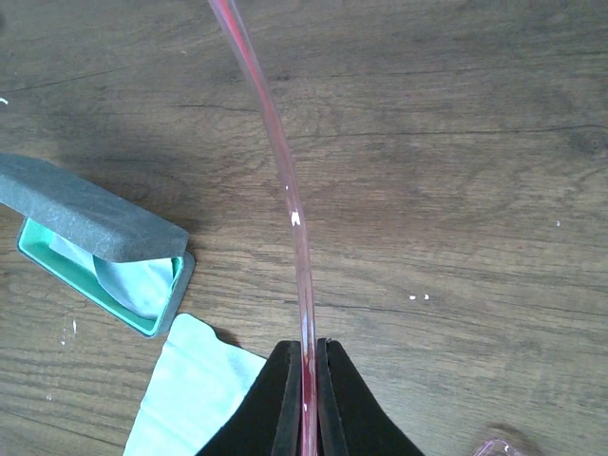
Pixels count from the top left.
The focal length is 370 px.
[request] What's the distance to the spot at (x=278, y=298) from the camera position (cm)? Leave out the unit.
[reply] 25.1
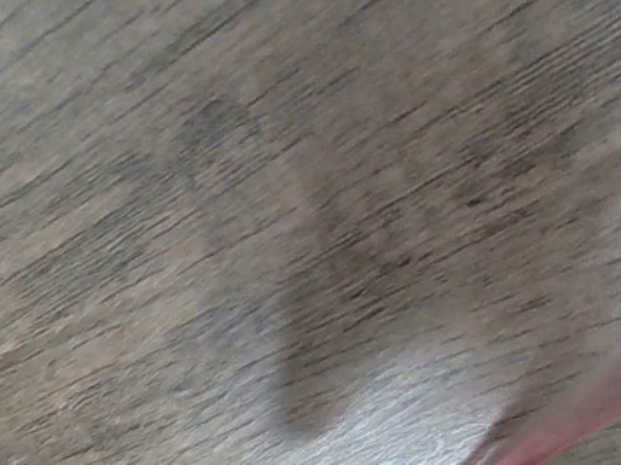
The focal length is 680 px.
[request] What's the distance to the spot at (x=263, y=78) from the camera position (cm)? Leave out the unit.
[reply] 8.9
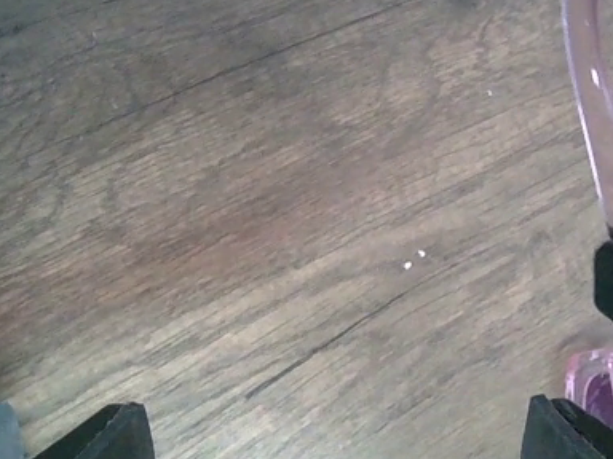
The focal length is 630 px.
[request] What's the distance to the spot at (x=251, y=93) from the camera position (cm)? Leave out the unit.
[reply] 24.6
